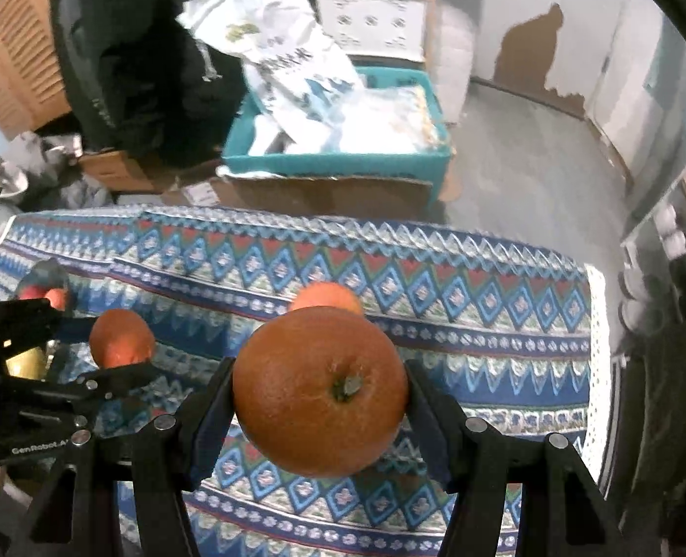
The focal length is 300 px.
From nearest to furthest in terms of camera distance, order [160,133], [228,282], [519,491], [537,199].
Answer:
[519,491] → [228,282] → [160,133] → [537,199]

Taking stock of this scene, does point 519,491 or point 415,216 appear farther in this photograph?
point 415,216

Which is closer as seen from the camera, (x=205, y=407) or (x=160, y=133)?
(x=205, y=407)

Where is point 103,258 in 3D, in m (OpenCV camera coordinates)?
(-0.340, -0.032, 0.336)

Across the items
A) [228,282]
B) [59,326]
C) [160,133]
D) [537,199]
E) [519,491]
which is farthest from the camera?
[537,199]

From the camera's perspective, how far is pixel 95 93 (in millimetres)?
385

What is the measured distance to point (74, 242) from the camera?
35.4cm

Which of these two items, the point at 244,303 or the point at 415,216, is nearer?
the point at 244,303

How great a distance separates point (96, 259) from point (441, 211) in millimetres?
806

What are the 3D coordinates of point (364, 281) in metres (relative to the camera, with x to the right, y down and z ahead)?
(0.022, 0.003, 0.302)

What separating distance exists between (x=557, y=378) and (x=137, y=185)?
1.146m

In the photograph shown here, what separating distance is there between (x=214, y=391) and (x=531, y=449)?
102 mm

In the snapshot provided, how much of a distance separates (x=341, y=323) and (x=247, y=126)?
517 mm

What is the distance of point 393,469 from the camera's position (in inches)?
9.10

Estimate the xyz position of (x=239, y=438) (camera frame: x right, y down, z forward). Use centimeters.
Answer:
(-9.6, 15.2, 24.6)

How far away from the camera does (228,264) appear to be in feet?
1.036

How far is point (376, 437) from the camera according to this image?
0.089 m

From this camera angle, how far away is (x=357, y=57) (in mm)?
523

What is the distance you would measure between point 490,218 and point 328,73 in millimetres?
592

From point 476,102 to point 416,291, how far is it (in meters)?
1.218

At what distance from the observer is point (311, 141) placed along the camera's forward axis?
0.457 meters

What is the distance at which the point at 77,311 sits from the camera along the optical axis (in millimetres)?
305

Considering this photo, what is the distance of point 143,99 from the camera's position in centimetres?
42.1
